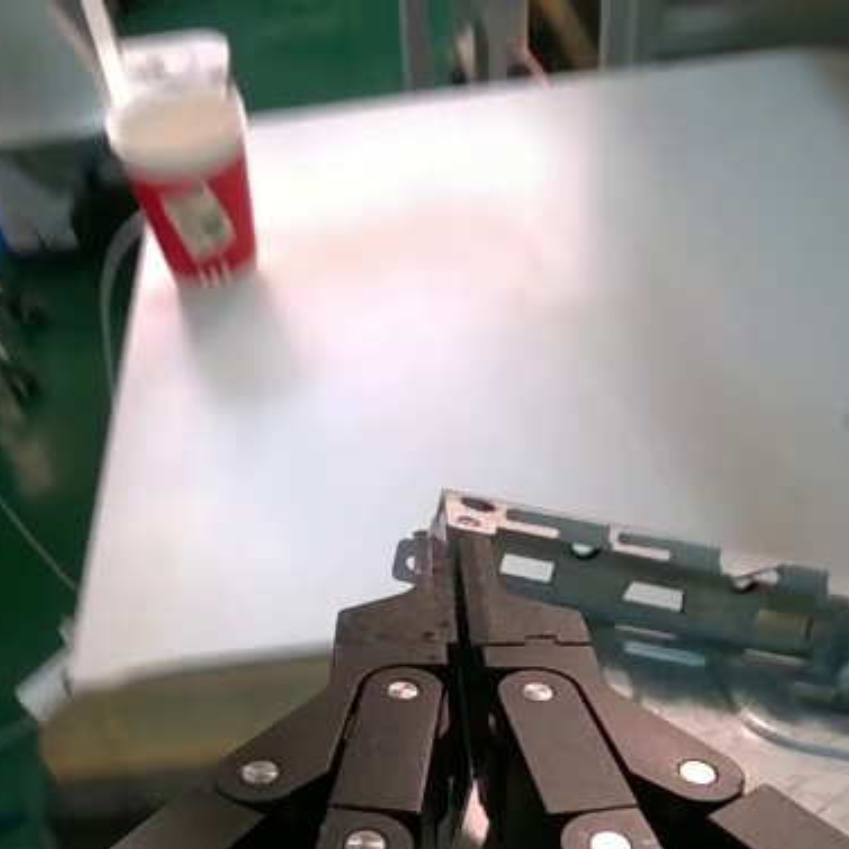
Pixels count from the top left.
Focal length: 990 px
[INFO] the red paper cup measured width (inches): 2.6
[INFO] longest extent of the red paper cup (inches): 4.5
